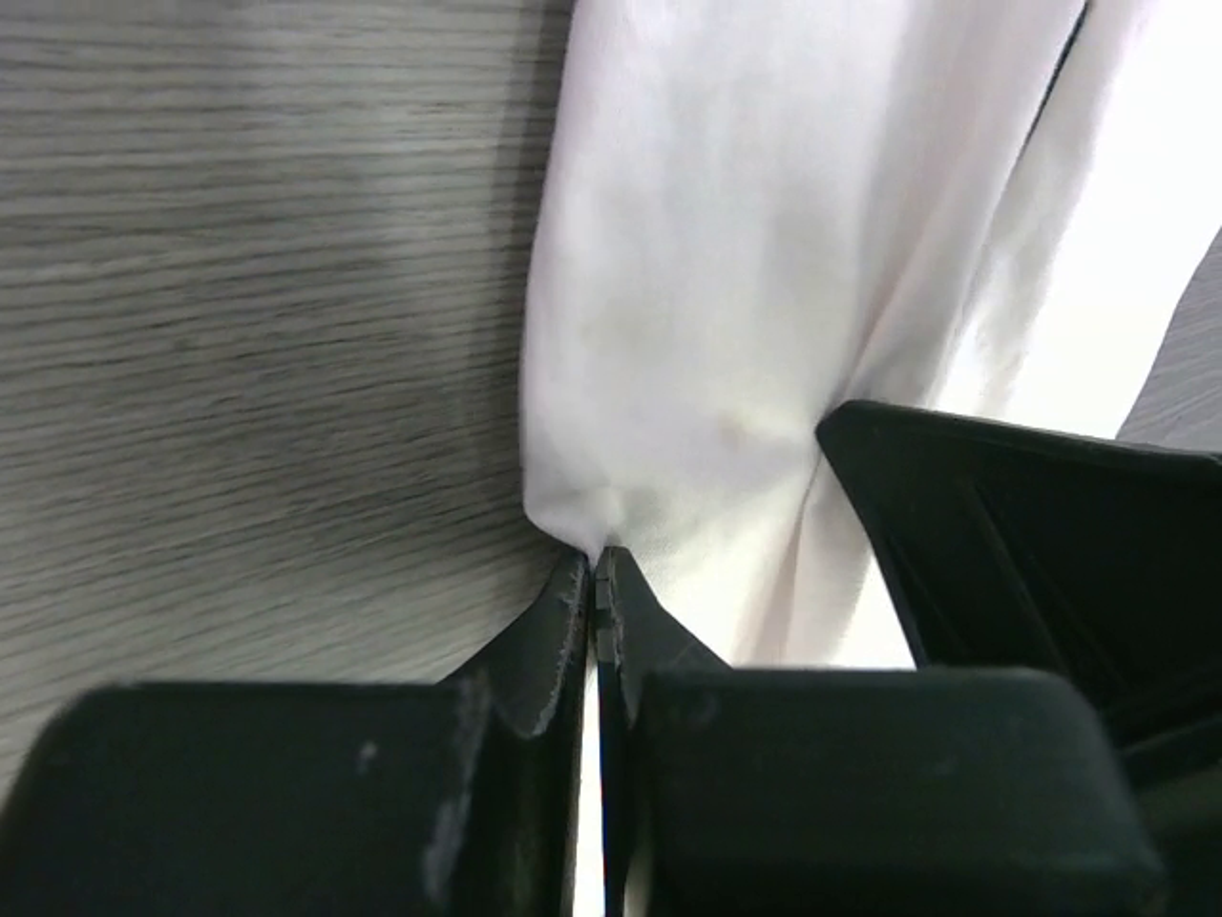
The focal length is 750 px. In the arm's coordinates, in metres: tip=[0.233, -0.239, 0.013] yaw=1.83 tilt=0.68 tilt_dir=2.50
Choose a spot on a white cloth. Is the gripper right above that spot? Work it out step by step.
White cloth: at (804, 205)
Where the gripper would land: (592, 551)
Gap right in the picture: about 0.044 m
Gap up in the picture: about 0.064 m
Picture right, in the arm's axes = (cos(yaw), sin(yaw)) = (cos(1.83), sin(1.83)) = (-0.256, 0.967)
Picture up, in the arm's axes = (-sin(yaw), cos(yaw)) = (-0.967, -0.256)
Move = gap right * picture right + gap up * picture up = 0.044 * (-0.256, 0.967) + 0.064 * (-0.967, -0.256) = (-0.073, 0.026) m
Target = tip + move = (0.233, -0.239) + (-0.073, 0.026) = (0.160, -0.213) m
Length of the move = sqrt((-0.073)^2 + 0.026^2) = 0.077 m
Lined up (within 0.02 m)? 0.077 >= 0.02, so no
